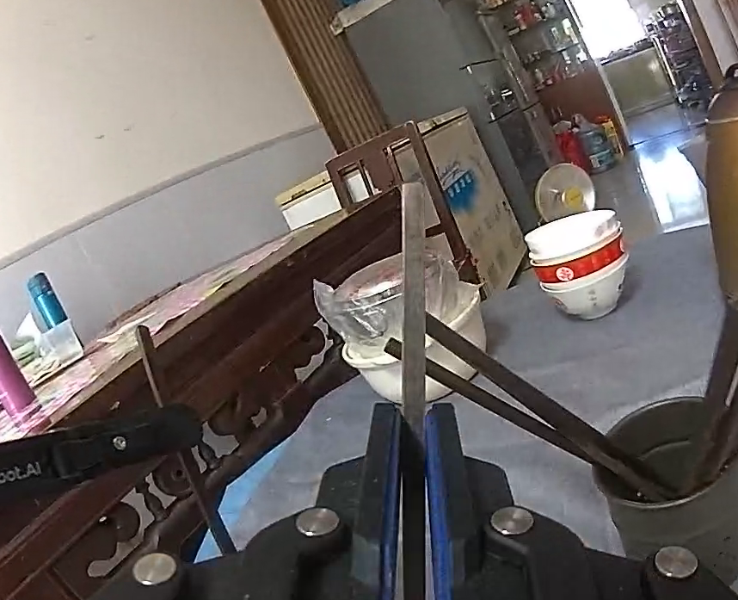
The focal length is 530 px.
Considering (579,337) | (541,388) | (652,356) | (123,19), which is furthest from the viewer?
(123,19)

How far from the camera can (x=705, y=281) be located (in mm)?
529

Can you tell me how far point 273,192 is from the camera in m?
2.282

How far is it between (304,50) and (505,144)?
4.115ft

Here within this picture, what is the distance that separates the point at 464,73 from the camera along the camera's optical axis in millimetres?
2766

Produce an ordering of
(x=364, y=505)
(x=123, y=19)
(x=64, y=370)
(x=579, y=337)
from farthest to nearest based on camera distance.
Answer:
(x=123, y=19) → (x=64, y=370) → (x=579, y=337) → (x=364, y=505)

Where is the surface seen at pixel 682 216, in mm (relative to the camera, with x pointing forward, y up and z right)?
(2311, 411, 1575)

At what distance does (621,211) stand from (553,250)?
8.553 feet

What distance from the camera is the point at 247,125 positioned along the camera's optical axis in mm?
2236

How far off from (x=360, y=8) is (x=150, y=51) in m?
1.481

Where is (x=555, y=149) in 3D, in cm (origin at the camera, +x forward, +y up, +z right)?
(378.4, 115.7, 142.7)

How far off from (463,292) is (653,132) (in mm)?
4398

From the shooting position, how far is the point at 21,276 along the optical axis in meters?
1.339

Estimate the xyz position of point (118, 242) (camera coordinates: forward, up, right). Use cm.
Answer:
(163.6, 18.5, -84.7)

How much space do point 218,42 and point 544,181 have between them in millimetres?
1732

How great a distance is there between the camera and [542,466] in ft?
1.347

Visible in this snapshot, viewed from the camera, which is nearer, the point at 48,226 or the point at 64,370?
the point at 64,370

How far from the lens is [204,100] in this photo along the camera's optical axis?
2.065 meters

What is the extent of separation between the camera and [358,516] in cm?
8.3

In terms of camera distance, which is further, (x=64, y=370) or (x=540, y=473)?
(x=64, y=370)

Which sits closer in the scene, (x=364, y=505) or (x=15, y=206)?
(x=364, y=505)

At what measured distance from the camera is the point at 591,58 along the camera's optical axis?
3.910 m

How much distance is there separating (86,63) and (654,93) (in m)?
4.500
